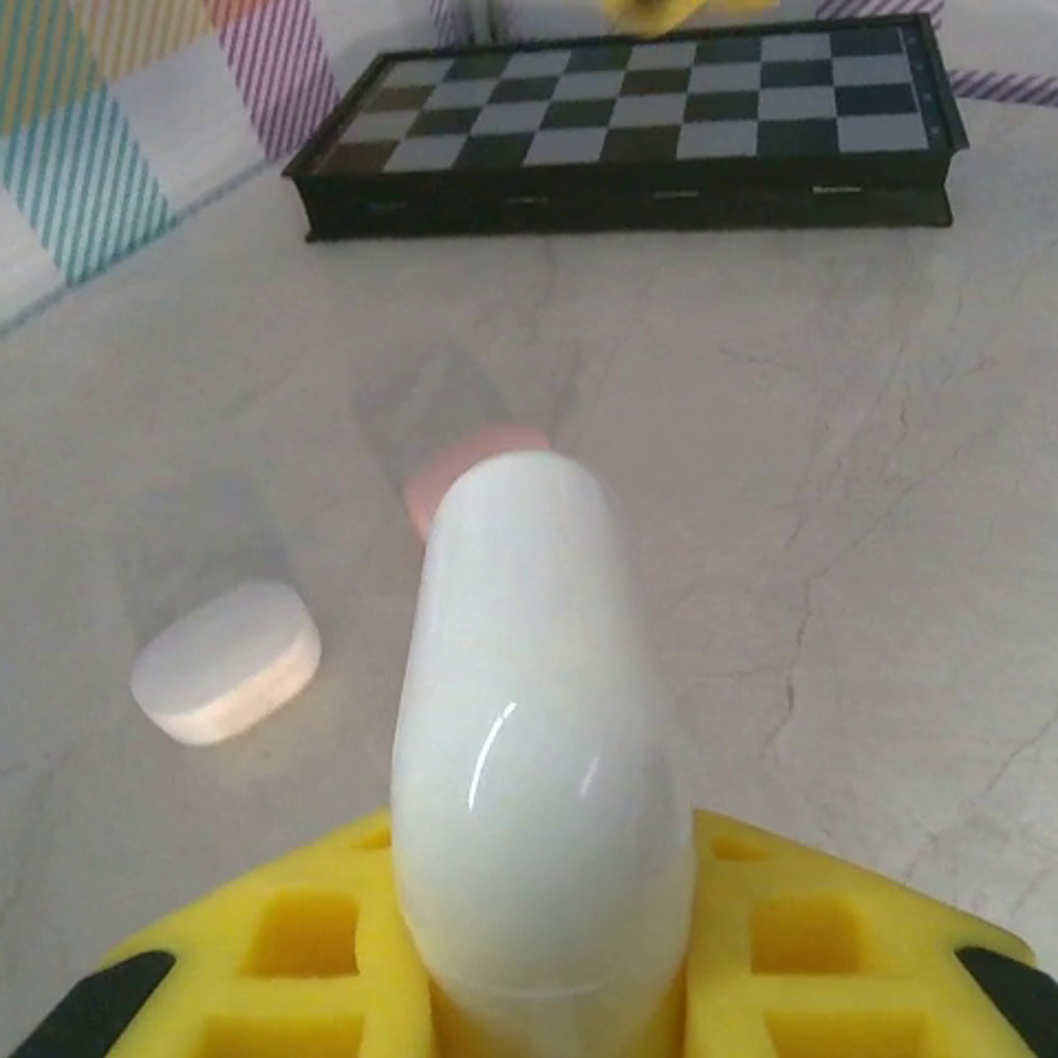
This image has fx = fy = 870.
From the lens, the white charging case at pixel <223, 666> is about 27.2 cm away.
For the white charging case at pixel <223, 666>, the width is 5.7 cm.
